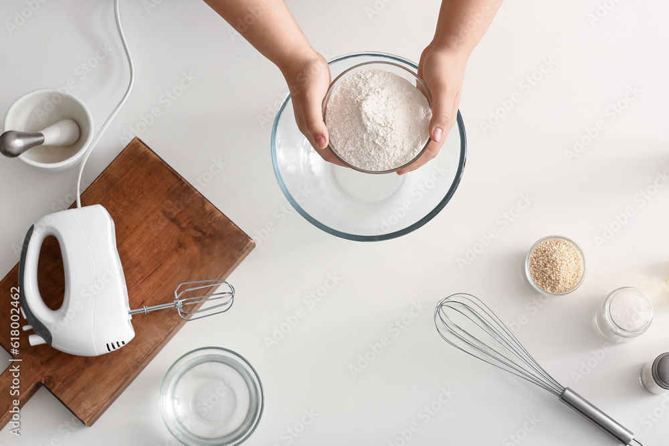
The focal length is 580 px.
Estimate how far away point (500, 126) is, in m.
0.723
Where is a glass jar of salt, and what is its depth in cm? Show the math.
Location: (624, 315)
Opposite edges: (600, 332), (647, 297)
Size in the image = √((647 − 600)² + (332 − 297)²) = 59 px
Real size ≈ 7.0 cm
Depth = focal length × real size ÷ size in the image = 580 × 7.0 ÷ 59 = 68.8 cm
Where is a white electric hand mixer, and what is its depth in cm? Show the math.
Location: (95, 287)
Opposite edges: (19, 265), (225, 311)
Size in the image = √((225 − 19)² + (311 − 265)²) = 211 px
Real size ≈ 23.3 cm
Depth = focal length × real size ÷ size in the image = 580 × 23.3 ÷ 211 = 64.0 cm
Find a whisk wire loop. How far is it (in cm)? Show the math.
Location: (495, 338)
Opposite edges: (439, 303), (560, 392)
Size in the image = √((560 − 439)² + (392 − 303)²) = 150 px
Real size ≈ 18.6 cm
Depth = focal length × real size ÷ size in the image = 580 × 18.6 ÷ 150 = 71.9 cm
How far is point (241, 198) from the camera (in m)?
0.714
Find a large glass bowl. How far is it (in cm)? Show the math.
Location: (358, 189)
Opposite edges: (271, 160), (452, 194)
Size in the image = √((452 − 271)² + (194 − 160)²) = 184 px
Real size ≈ 20.2 cm
Depth = focal length × real size ÷ size in the image = 580 × 20.2 ÷ 184 = 63.7 cm
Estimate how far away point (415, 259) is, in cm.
71.3
